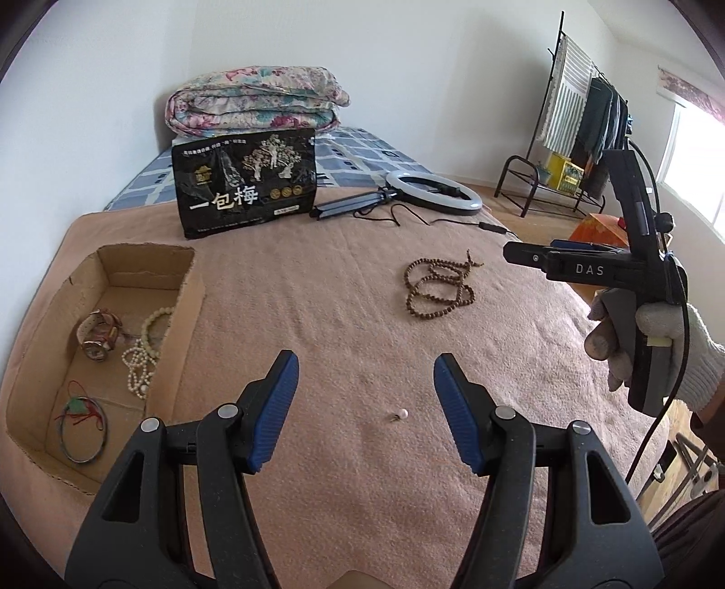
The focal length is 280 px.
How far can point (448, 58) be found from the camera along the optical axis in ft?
4.260

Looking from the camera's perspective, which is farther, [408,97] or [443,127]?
[443,127]

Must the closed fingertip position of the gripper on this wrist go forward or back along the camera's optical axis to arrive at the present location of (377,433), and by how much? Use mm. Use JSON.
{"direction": "forward", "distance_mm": 78}

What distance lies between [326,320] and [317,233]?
18.3 cm

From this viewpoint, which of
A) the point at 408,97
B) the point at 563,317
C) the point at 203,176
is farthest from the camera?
the point at 408,97

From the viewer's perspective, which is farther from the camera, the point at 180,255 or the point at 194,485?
the point at 180,255

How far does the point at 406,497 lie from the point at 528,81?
255.6 centimetres

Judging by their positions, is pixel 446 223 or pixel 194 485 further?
pixel 446 223

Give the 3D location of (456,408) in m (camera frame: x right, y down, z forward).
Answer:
(0.032, 0.042, 0.085)

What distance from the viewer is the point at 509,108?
163.4 centimetres

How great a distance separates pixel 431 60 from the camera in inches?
50.78

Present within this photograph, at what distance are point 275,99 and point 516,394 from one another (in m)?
1.154

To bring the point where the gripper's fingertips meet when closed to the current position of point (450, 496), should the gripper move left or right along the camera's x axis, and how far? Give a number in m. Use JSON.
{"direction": "right", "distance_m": 0.070}

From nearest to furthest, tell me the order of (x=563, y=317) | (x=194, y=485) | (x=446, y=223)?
1. (x=194, y=485)
2. (x=563, y=317)
3. (x=446, y=223)

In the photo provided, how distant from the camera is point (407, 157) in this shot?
1.023 meters

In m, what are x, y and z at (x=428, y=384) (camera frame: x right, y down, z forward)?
(0.063, 0.096, 0.254)

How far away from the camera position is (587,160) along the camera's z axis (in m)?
1.680

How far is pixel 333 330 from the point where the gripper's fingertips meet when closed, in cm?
16.3

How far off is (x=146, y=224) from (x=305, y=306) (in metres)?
0.356

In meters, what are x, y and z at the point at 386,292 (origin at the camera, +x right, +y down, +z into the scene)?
(0.028, 0.008, 0.350)

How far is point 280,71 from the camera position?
798 mm

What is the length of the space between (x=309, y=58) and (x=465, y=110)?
3.658 ft

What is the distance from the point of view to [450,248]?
46.7 cm

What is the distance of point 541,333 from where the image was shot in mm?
333

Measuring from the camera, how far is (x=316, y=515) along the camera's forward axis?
0.148m

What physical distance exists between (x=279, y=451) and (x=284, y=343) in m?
0.111

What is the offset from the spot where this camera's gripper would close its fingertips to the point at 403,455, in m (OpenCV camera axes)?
(0.033, 0.103, 0.065)
